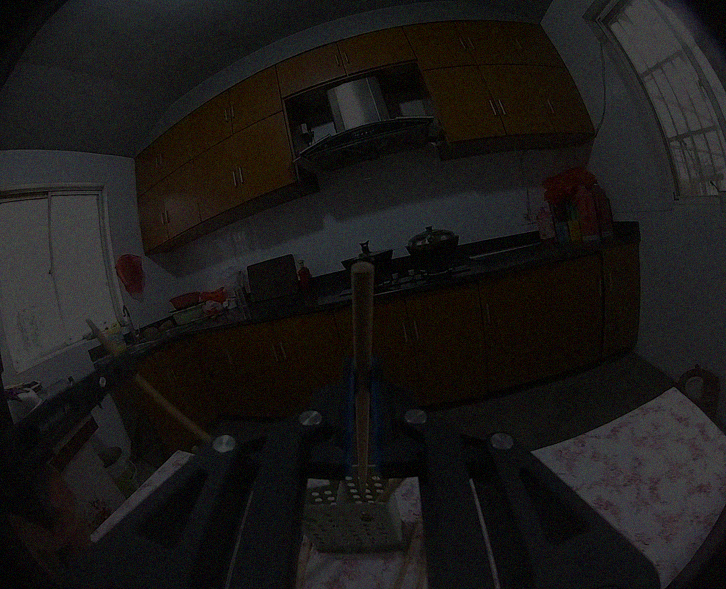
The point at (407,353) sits 5 feet from the camera.
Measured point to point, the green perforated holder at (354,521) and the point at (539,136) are 7 feet apart.
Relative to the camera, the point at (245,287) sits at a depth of 7 feet.
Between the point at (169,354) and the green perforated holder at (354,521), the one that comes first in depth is the green perforated holder at (354,521).
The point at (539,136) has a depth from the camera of 4 feet.
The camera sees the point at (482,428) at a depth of 4 feet.
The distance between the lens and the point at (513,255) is 5 feet.
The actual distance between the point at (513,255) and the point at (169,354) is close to 7 feet.
